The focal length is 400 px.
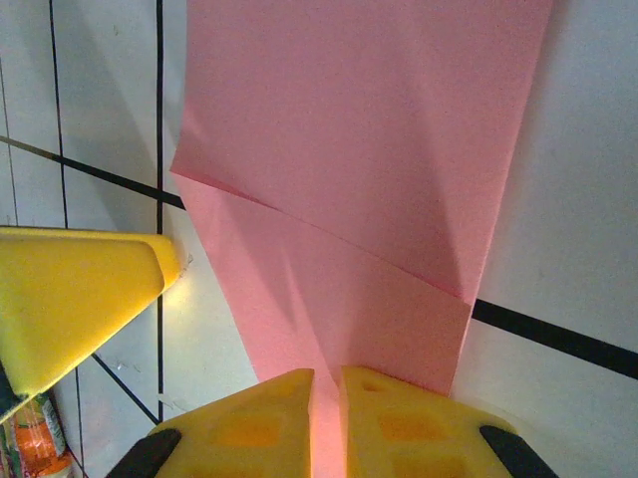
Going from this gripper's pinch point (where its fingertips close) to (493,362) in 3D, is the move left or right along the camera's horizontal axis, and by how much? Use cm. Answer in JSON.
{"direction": "right", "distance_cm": 3.0}

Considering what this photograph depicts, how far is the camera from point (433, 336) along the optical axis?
0.258ft

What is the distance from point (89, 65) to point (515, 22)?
17.0 centimetres

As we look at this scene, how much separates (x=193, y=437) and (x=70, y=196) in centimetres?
18.5

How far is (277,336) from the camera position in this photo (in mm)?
109

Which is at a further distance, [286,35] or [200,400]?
[200,400]

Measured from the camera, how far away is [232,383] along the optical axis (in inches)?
5.02

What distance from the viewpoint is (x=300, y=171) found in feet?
0.313

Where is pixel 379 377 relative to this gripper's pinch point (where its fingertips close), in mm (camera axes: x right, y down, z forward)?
(11, -6, -11)

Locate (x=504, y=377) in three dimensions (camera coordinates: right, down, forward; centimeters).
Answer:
(3.4, 2.4, 7.0)

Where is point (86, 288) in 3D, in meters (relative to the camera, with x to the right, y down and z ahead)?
(-0.055, 0.011, 0.093)

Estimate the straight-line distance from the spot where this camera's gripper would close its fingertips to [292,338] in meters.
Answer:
0.018

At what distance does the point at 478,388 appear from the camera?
0.243 ft

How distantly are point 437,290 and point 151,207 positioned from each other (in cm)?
11.3

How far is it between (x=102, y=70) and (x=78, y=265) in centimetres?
10.4

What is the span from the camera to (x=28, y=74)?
217 millimetres

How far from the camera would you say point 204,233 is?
0.408ft

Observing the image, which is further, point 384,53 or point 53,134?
point 53,134

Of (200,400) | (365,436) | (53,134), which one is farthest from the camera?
(53,134)

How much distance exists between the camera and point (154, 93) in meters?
0.134

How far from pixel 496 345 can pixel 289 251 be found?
0.053 m

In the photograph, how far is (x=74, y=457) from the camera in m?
0.264

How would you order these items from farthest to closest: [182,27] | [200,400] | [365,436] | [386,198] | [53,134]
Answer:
[53,134] > [200,400] > [182,27] > [386,198] > [365,436]

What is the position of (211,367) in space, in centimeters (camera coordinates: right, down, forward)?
(-3.7, 4.3, 13.5)

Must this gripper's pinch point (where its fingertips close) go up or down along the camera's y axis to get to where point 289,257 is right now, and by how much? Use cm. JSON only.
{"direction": "up", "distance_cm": 3.1}

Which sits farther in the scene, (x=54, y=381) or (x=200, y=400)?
(x=200, y=400)

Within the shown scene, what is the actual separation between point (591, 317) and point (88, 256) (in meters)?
0.105
